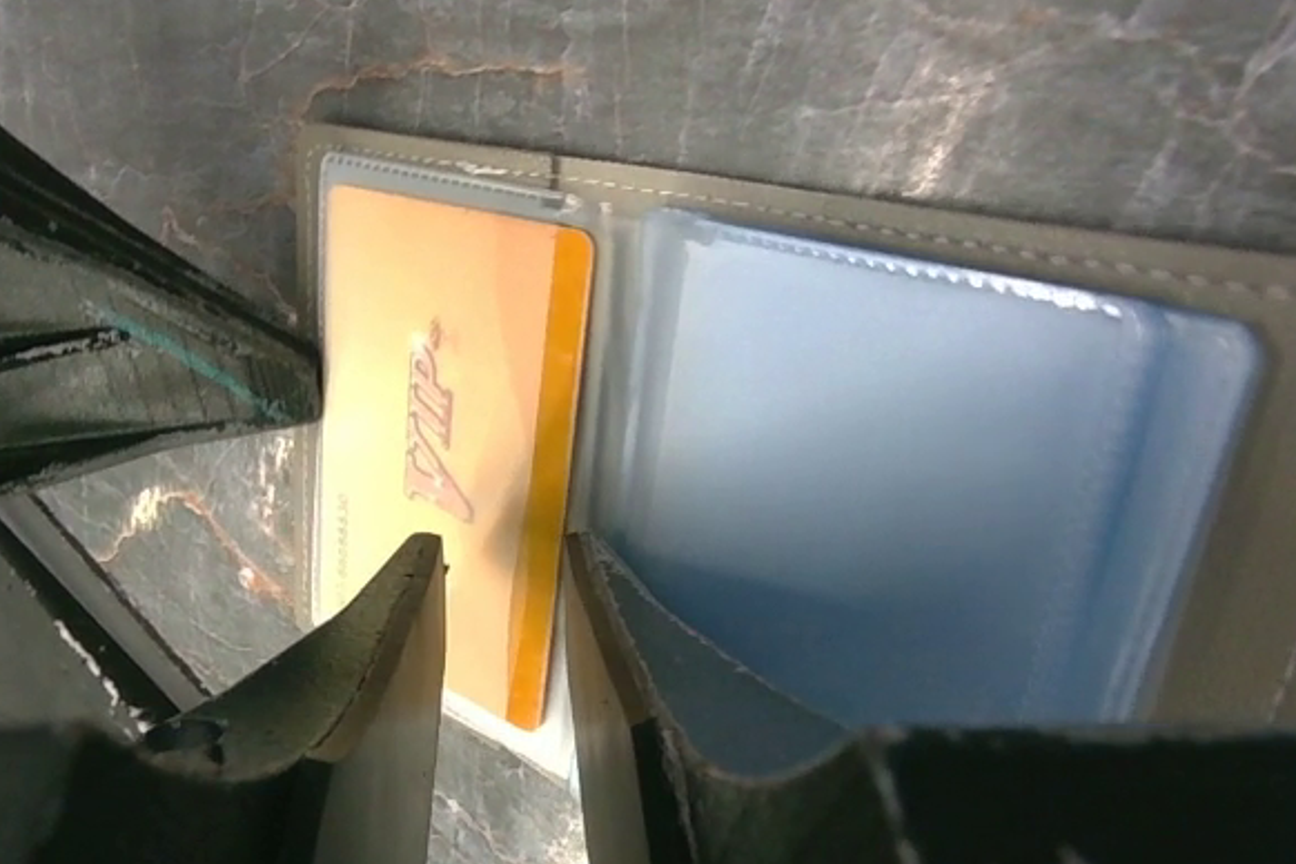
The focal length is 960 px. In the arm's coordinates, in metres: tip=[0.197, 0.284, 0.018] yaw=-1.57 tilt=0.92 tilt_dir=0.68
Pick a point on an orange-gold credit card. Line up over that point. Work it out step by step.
Orange-gold credit card: at (457, 283)
Spot straight below the gripper: (537, 540)
Offset right in the image ≈ -0.017 m
Offset up in the image ≈ 0.041 m
Image right, in the arm's axes = (cos(yaw), sin(yaw)) = (cos(-1.57), sin(-1.57)) = (0.001, -1.000)
Image up, in the arm's axes = (-sin(yaw), cos(yaw)) = (1.000, 0.001)
Move = offset right · image right + offset up · image up = -0.017 · (0.001, -1.000) + 0.041 · (1.000, 0.001) = (0.041, 0.017) m
Target = tip + move = (0.197, 0.284) + (0.041, 0.017) = (0.238, 0.301) m
Length of the move = √(0.041² + 0.017²) = 0.044 m
Already lined up (within 0.02 m)? 0.044 ≥ 0.02, so no
